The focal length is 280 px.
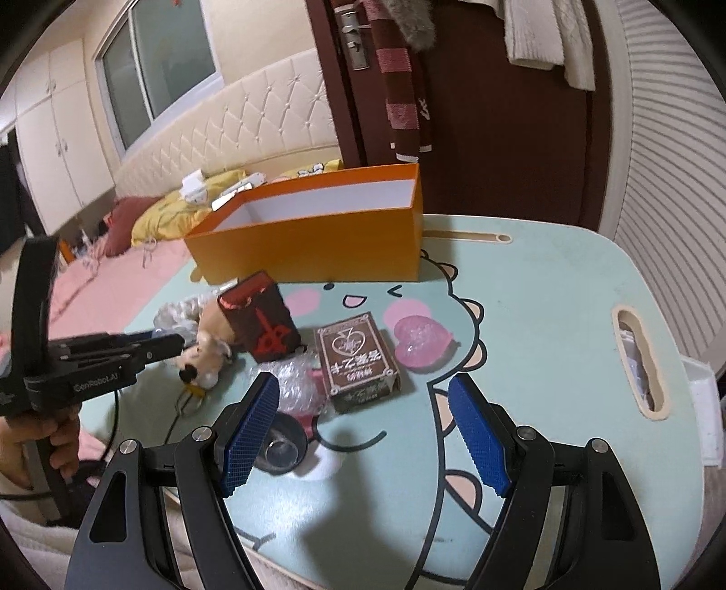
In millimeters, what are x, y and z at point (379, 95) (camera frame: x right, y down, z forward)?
(49, -578, 614)

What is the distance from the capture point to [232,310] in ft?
0.499

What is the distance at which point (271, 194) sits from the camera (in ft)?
1.082

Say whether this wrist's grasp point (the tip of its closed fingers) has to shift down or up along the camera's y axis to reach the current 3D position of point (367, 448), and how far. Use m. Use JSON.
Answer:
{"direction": "down", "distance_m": 0.039}

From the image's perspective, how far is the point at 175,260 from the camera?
2.115 ft

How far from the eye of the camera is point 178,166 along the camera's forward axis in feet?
3.374

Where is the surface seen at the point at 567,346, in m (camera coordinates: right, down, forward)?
(0.140, 0.028, 0.150)

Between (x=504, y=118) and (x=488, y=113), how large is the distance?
4.6 cm

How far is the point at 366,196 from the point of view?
307 mm

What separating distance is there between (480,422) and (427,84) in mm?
770

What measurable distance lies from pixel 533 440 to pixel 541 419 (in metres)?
0.076

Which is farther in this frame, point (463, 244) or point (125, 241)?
point (125, 241)

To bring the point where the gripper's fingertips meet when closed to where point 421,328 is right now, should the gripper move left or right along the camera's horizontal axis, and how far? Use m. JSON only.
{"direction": "right", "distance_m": 0.036}

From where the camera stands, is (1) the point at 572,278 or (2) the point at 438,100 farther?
(2) the point at 438,100

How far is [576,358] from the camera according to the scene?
0.142 m

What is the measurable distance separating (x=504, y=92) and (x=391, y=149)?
37.2cm

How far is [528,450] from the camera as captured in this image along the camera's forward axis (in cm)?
6.2

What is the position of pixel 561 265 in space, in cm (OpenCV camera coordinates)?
(18.8, -3.7, 21.1)

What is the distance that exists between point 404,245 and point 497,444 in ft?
0.533

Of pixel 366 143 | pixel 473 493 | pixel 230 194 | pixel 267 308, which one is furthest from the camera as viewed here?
pixel 230 194

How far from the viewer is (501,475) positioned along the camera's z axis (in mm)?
60

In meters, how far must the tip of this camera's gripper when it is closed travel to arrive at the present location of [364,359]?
0.025

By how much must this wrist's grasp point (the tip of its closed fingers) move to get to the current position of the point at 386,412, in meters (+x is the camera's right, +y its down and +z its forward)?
(0.013, 0.024, 0.019)

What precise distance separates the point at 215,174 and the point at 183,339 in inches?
44.20

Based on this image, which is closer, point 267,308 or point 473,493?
point 473,493

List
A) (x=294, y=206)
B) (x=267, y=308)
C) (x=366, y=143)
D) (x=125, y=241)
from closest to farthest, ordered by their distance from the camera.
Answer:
(x=267, y=308)
(x=294, y=206)
(x=366, y=143)
(x=125, y=241)

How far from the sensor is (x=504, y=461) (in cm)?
6.2
